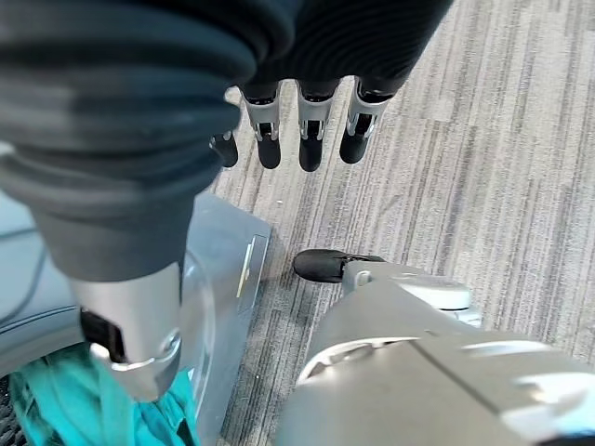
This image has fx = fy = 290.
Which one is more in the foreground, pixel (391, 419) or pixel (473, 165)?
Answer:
Pixel (391, 419), I think.
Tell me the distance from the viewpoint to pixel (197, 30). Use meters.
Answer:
Roughly 0.040 m from the viewpoint.
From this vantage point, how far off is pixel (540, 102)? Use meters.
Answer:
Its depth is about 0.562 m.
